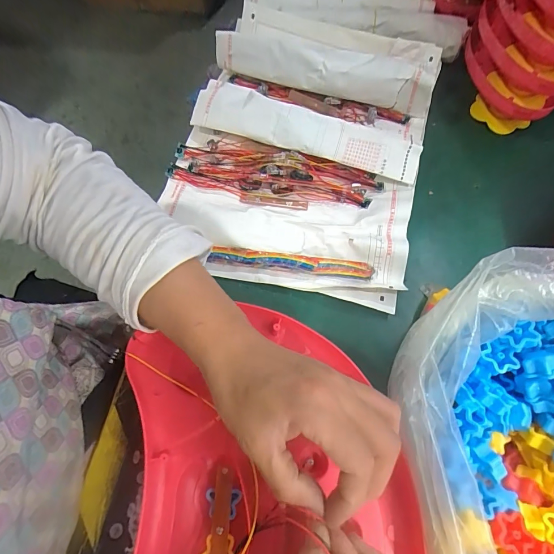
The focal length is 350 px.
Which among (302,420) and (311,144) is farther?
(311,144)

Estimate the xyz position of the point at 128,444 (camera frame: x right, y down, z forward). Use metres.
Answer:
(-0.129, 0.146, 0.304)

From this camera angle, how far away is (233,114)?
45.0 centimetres

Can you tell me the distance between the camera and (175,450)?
27.4 cm

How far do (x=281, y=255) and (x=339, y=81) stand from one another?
26.5 centimetres

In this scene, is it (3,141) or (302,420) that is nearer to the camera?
(302,420)

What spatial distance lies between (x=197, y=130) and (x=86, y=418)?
356 millimetres

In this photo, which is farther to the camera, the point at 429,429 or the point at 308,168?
the point at 308,168

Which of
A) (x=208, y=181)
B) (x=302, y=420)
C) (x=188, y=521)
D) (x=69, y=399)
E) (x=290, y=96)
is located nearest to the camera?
(x=302, y=420)

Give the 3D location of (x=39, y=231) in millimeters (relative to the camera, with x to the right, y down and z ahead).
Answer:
(-183, -35, 269)

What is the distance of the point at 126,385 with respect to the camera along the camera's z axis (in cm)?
31.6

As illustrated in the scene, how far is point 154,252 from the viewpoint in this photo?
0.250 meters

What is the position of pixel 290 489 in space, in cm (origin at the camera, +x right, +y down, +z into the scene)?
(0.8, 12.3, 20.1)

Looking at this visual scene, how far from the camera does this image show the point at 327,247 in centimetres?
38.5

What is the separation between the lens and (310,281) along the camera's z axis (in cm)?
37.1

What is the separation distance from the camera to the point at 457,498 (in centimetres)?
23.0

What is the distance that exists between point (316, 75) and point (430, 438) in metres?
0.461

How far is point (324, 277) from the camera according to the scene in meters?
0.375

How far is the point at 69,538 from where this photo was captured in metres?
0.267

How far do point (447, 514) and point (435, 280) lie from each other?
22.7 centimetres

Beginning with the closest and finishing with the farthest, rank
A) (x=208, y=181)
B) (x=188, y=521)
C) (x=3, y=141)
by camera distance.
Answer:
(x=3, y=141), (x=188, y=521), (x=208, y=181)

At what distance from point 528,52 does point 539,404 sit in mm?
426

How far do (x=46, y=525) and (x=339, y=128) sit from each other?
0.466 metres
